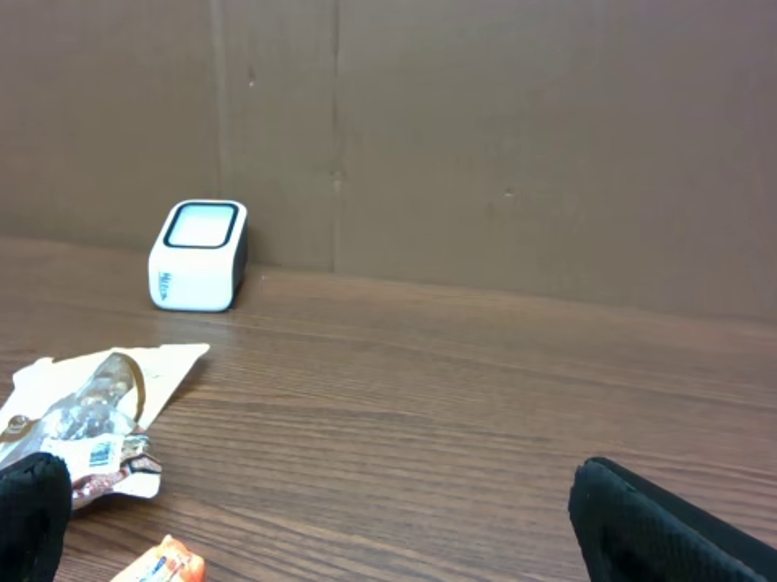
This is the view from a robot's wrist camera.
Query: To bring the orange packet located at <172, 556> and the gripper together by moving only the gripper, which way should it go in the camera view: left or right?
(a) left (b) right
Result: a
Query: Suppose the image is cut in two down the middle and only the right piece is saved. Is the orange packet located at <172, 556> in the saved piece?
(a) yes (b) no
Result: b
